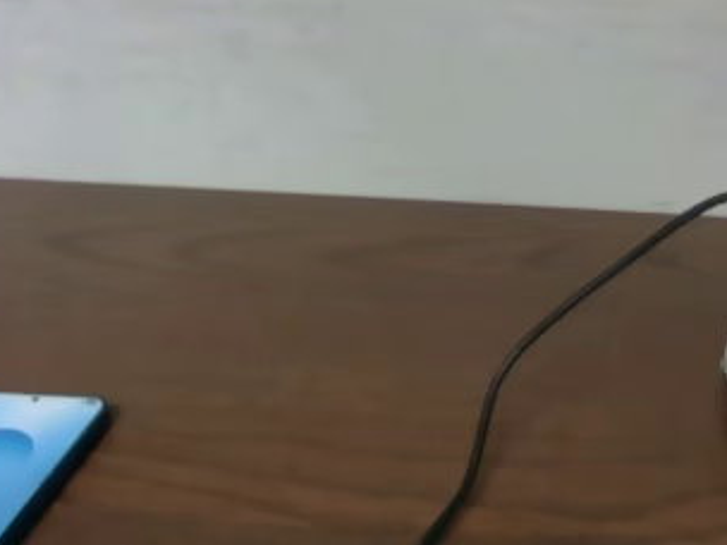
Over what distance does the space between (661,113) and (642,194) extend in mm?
64

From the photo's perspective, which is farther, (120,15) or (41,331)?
(120,15)

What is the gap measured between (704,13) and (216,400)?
40.9cm

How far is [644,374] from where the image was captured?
397 millimetres

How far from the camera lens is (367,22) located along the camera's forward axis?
0.57 m

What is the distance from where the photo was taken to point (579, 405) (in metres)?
0.38

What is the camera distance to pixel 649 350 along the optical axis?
0.41 m

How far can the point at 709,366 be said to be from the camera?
1.307 feet

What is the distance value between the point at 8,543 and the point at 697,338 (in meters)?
0.35

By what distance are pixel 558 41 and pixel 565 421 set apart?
302 millimetres

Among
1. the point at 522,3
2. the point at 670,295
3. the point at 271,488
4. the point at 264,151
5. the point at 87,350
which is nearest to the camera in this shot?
the point at 271,488

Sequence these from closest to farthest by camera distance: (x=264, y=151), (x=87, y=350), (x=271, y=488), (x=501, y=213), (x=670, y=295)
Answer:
(x=271, y=488) → (x=87, y=350) → (x=670, y=295) → (x=501, y=213) → (x=264, y=151)

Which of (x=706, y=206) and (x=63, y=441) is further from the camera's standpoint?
(x=706, y=206)

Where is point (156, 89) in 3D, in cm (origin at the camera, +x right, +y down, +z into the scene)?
(-15.2, -13.7, 63.1)

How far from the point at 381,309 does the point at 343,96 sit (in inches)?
8.03

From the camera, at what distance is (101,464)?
35.7 centimetres

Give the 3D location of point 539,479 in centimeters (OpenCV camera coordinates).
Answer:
(7.8, 9.1, 33.1)

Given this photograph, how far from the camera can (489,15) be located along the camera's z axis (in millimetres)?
550

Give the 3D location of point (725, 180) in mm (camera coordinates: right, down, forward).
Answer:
(276, -72, 561)

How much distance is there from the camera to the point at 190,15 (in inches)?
23.57

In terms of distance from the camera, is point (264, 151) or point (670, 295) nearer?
point (670, 295)

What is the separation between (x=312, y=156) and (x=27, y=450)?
33.6 cm

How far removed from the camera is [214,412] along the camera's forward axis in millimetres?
386
